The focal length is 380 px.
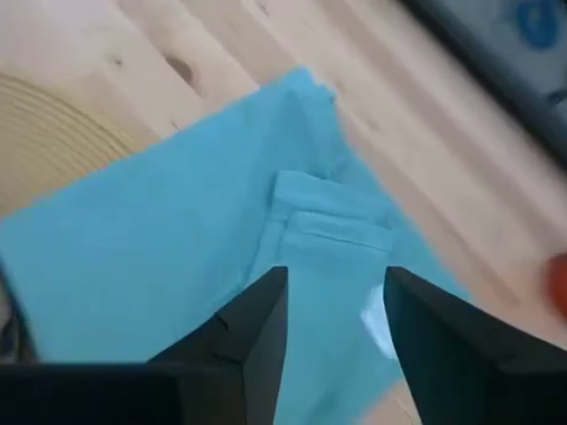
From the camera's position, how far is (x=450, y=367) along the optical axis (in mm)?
68

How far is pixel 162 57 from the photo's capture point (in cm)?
28.7

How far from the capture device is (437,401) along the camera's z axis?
0.240 feet

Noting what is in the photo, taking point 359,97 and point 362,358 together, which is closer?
point 362,358

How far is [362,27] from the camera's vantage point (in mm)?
350

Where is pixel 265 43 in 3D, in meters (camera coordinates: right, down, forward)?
(-0.015, -0.139, 0.316)

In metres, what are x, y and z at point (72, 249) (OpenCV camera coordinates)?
(-0.114, 0.020, 0.211)

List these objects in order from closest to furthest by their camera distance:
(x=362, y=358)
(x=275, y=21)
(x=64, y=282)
(x=64, y=282) → (x=362, y=358) → (x=275, y=21)

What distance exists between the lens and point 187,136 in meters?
0.25

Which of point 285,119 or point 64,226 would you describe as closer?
point 64,226

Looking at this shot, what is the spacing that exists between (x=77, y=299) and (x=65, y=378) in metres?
0.19

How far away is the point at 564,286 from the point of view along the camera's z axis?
291 millimetres

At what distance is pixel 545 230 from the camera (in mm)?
325

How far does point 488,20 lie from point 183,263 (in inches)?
14.44

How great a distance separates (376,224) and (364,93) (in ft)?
0.40

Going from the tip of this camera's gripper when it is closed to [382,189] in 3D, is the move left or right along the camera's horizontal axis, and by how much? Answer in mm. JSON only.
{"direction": "right", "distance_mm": 62}

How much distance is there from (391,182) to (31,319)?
0.25m

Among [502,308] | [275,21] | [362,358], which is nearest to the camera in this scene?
[362,358]

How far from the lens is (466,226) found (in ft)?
1.00

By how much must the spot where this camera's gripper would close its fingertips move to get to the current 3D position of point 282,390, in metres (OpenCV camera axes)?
(-0.016, 0.087, 0.119)

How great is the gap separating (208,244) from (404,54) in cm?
25.9

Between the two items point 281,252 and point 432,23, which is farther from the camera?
point 432,23

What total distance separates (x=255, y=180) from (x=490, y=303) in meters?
0.20

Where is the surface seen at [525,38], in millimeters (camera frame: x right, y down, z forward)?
(235, -169, 359)

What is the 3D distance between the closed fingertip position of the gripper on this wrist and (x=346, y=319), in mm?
155

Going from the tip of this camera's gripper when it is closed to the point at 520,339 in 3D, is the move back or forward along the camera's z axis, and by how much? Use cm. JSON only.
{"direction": "back", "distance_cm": 4.6}

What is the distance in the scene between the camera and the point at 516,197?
0.33 m
